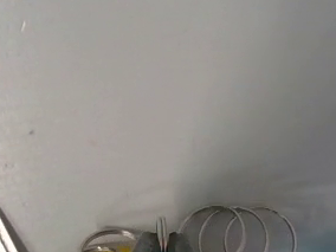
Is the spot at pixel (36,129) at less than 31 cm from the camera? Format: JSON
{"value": true}

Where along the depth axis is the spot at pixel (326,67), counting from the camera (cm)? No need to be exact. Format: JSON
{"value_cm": 15}

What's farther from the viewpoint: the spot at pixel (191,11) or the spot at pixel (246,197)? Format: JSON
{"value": "spot at pixel (246,197)"}

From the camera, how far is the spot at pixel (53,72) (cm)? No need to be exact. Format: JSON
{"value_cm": 14}

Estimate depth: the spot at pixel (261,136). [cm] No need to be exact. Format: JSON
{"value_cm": 15}

